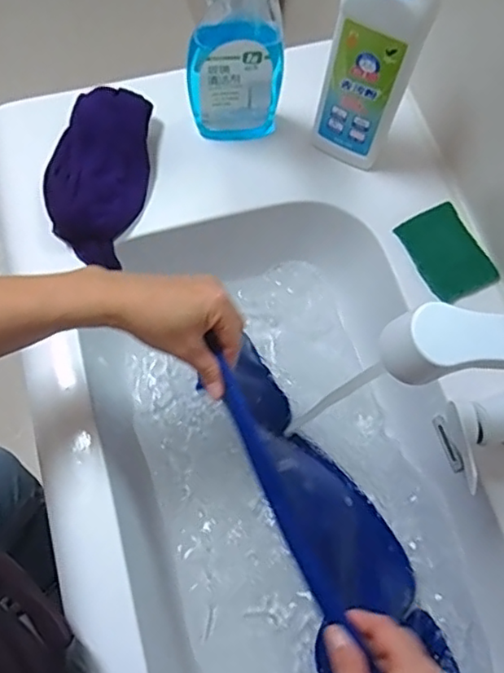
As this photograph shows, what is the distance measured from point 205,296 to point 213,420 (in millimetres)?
255

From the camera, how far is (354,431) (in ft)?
2.20

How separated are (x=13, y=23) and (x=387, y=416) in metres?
2.02

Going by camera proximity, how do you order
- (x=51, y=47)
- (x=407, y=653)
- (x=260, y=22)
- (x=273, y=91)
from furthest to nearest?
1. (x=51, y=47)
2. (x=273, y=91)
3. (x=260, y=22)
4. (x=407, y=653)

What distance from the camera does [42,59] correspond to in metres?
2.11

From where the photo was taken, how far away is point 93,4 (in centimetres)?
203.5

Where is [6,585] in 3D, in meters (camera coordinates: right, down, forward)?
(-0.190, 0.193, 0.465)

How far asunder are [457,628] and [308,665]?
151mm

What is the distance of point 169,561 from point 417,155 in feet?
1.67

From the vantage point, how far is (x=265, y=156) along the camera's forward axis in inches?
26.57

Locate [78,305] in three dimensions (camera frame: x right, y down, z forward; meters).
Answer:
(-0.126, -0.023, 0.435)

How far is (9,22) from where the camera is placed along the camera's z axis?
79.59 inches

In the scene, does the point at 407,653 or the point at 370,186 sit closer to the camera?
the point at 407,653

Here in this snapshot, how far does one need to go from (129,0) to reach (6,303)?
1991mm

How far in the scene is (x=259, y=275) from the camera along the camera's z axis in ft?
2.39

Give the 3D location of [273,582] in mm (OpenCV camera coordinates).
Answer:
(22, 252, 626)

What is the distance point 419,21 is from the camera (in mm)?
489

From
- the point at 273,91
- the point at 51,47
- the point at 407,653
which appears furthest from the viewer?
the point at 51,47

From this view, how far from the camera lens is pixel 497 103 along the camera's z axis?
75.5 cm

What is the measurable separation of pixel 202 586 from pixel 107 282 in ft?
1.11

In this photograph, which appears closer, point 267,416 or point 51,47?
point 267,416

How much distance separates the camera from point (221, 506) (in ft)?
2.13

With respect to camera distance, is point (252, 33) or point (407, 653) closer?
point (407, 653)
